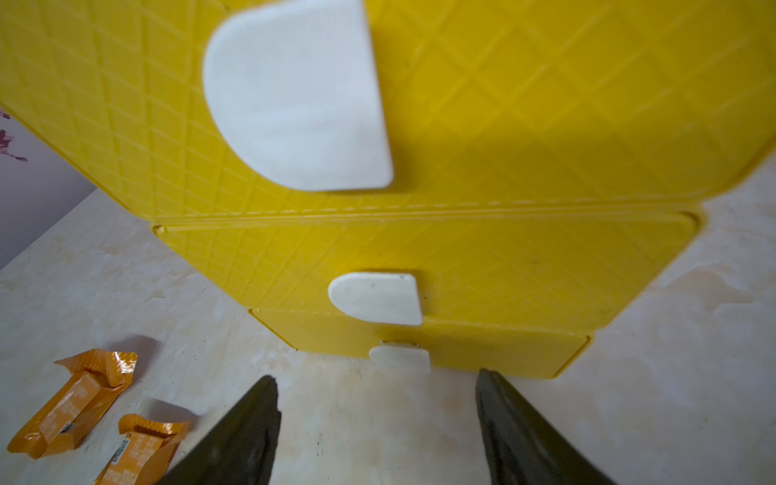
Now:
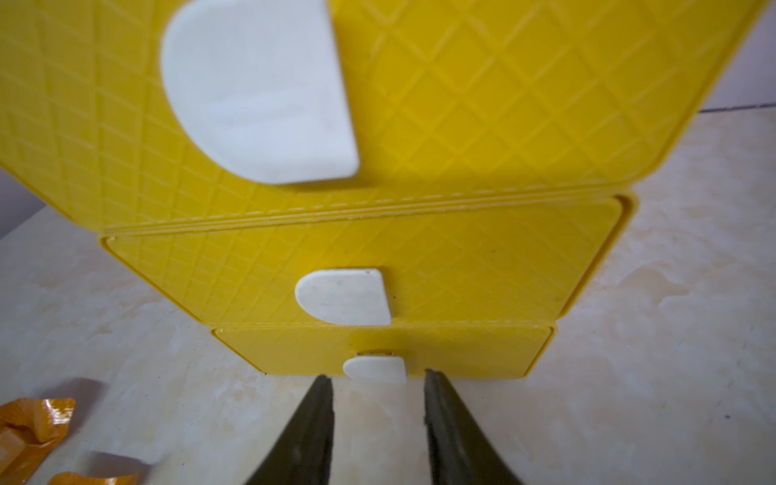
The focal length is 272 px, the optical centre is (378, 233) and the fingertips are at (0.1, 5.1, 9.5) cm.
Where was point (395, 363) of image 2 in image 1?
[420, 354]
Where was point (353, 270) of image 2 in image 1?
[387, 274]
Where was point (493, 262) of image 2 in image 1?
[535, 273]
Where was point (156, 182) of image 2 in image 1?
[199, 180]
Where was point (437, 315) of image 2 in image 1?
[469, 317]
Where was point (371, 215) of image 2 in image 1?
[403, 219]
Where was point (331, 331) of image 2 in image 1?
[359, 321]
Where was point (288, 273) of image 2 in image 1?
[321, 270]
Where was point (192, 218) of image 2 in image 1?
[232, 213]
